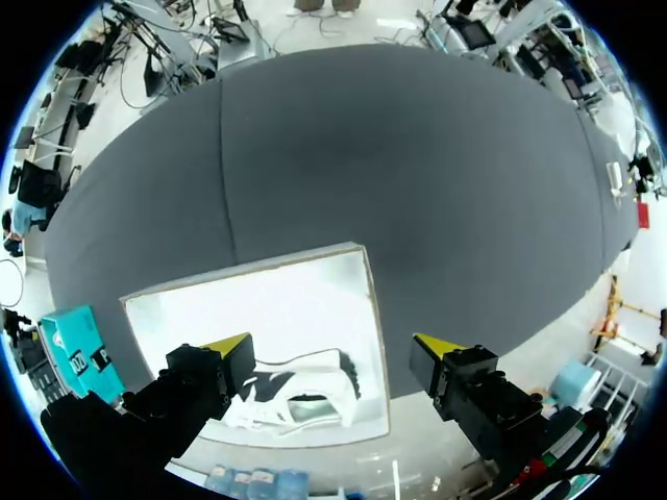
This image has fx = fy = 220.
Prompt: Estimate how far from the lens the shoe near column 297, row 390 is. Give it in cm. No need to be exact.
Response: 25

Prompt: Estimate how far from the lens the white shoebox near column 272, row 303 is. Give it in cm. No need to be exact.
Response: 32

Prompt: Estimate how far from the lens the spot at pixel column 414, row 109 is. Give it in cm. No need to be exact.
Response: 30

